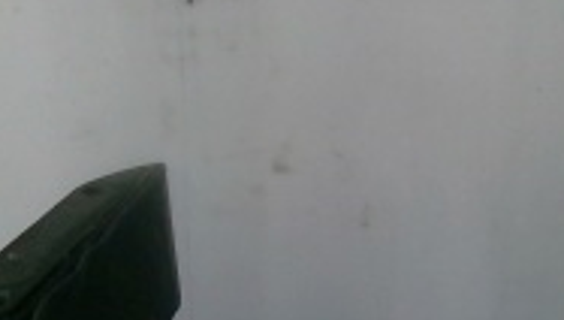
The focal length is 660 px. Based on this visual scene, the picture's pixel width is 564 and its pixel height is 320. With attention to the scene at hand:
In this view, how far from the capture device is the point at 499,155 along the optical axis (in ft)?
0.845

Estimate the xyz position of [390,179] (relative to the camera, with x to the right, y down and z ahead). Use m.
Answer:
(0.045, 0.008, 0.268)

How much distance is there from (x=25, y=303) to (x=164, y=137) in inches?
8.55

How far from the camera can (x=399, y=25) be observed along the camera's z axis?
10.02 inches

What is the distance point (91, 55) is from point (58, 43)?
0.014 metres

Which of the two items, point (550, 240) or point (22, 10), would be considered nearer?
point (550, 240)

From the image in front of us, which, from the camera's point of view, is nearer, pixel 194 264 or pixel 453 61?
pixel 453 61

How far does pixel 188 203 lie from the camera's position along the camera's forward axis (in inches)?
11.25

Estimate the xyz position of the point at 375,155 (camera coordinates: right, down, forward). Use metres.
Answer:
(0.039, -0.002, 0.267)

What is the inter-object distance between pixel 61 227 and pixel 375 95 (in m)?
0.194

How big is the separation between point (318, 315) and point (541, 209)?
106 mm

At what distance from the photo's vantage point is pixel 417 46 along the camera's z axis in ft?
0.836

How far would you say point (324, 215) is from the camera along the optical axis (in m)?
0.276

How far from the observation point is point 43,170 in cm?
29.5

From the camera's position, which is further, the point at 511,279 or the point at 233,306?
the point at 233,306

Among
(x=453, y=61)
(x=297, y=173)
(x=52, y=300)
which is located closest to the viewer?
(x=52, y=300)

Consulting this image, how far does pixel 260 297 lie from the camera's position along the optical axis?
0.947 feet

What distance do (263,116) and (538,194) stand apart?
11.7 centimetres

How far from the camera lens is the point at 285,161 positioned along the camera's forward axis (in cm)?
27.4

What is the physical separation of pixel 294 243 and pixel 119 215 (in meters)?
0.200

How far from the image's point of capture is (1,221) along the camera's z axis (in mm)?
303

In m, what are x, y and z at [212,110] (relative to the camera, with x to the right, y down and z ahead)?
(-0.027, -0.020, 0.275)

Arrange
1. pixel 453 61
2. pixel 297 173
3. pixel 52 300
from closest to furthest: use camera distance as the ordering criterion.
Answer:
pixel 52 300 → pixel 453 61 → pixel 297 173
